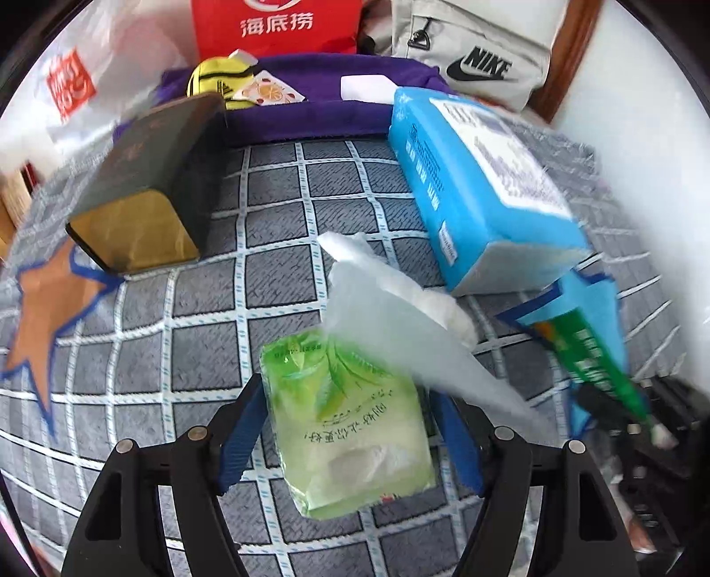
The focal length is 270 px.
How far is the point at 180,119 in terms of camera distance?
11.2 cm

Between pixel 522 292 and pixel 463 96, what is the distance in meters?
0.361

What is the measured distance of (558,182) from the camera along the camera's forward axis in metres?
0.230

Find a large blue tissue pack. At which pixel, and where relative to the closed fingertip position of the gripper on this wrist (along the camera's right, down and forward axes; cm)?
(479, 186), offset (6.1, -9.3, -2.1)

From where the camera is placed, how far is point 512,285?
0.143m

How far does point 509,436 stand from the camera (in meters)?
0.069

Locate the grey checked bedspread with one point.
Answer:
[275, 275]

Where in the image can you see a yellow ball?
(218,82)

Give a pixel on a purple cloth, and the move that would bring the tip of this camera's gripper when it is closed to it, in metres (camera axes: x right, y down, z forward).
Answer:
(319, 106), offset (-0.024, -0.193, 0.039)

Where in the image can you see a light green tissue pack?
(350, 430)

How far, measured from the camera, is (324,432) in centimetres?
9.4

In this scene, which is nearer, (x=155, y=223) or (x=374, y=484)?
(x=374, y=484)

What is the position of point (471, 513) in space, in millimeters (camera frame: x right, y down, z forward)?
(62, 105, 101)

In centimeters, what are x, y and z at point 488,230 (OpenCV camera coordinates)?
(5.8, -3.3, 10.2)

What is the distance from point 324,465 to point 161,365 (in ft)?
0.317

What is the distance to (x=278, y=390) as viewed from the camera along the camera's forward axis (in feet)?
0.329

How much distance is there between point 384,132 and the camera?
0.197 m

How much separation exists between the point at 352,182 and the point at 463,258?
0.334 feet

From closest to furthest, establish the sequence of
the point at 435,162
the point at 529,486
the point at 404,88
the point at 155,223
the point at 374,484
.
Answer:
1. the point at 529,486
2. the point at 374,484
3. the point at 155,223
4. the point at 435,162
5. the point at 404,88

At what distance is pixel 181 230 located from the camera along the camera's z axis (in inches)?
4.59

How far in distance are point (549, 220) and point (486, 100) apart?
0.392 m

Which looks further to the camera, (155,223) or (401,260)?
(401,260)
